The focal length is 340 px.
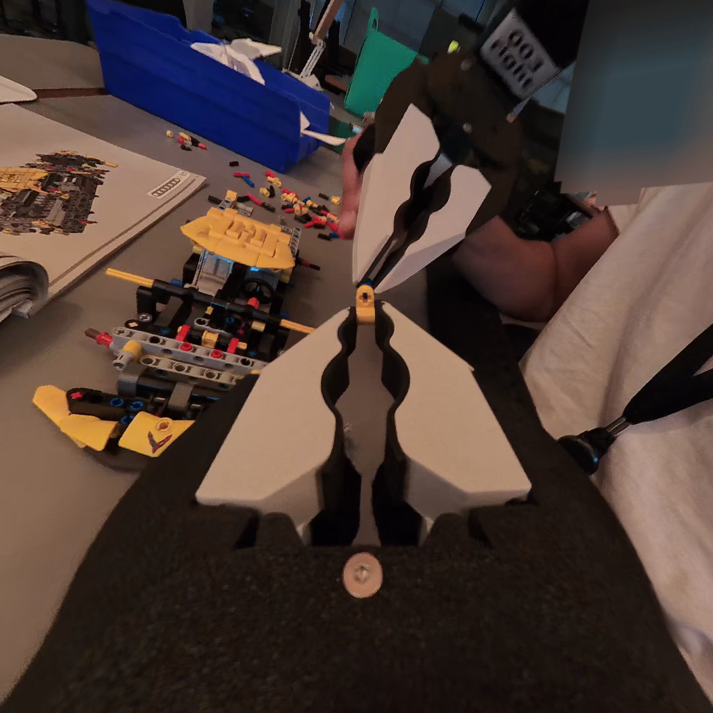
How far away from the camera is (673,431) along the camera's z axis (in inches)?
8.82

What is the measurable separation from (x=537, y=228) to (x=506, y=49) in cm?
374.2

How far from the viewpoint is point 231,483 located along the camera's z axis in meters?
0.07

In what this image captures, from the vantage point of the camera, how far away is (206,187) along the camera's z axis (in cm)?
39.5

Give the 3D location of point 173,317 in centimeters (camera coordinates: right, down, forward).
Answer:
(-12.0, -2.6, 22.7)

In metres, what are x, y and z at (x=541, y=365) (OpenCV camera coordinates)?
(0.191, 0.008, 0.342)

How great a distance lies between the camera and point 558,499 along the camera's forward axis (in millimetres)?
64

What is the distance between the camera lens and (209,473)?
0.07m

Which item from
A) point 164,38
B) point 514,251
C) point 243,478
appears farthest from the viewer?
point 164,38

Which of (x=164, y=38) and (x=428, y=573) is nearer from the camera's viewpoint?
(x=428, y=573)

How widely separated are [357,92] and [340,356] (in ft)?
4.98

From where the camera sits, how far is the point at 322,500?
0.07 meters

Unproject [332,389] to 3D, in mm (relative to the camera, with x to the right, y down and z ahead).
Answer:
(-7, 9, 97)

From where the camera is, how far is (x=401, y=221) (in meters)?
0.19

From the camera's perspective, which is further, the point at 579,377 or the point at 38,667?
the point at 579,377

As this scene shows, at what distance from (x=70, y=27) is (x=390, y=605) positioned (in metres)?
0.95

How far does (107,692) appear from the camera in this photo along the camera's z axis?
43 millimetres

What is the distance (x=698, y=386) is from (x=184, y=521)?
28.1cm

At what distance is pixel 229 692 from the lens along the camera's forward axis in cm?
4.2

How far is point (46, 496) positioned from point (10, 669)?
0.06 m

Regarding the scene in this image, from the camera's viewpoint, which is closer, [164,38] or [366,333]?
[366,333]

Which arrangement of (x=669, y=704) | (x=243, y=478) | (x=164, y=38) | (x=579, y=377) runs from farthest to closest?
(x=164, y=38), (x=579, y=377), (x=243, y=478), (x=669, y=704)

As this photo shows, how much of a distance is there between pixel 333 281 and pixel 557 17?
0.25m
